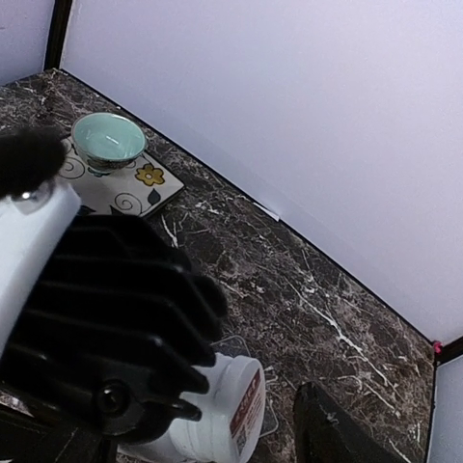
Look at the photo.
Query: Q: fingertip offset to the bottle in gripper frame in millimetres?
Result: right by 6, down by 1, back by 11
